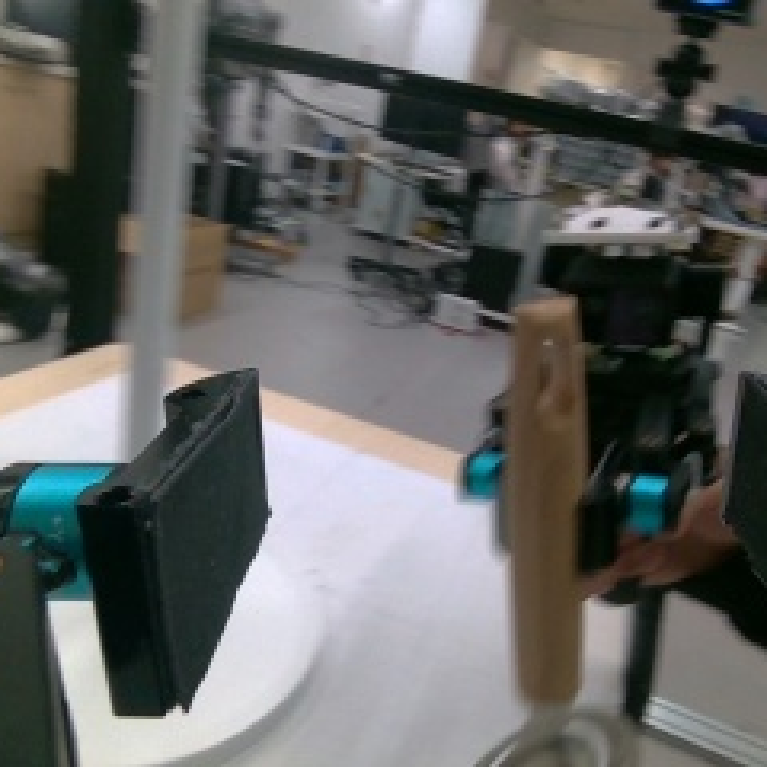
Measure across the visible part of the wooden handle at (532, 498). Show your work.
Actual span ≈ 2.0 cm
Edges: (503, 498), (576, 500)
Span in the image = √((576 − 503)² + (500 − 498)²) = 73 px
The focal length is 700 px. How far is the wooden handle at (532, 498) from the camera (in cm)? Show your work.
Distance from the camera = focal length × actual span ÷ span in the image = 700 × 2.0 ÷ 73 = 19.2 cm
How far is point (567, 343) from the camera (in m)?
0.185
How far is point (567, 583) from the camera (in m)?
0.192
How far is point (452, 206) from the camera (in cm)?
409.9
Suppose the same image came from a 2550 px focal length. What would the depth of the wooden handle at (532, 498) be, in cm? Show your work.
Distance from the camera = focal length × actual span ÷ span in the image = 2550 × 2.0 ÷ 73 = 69.9 cm
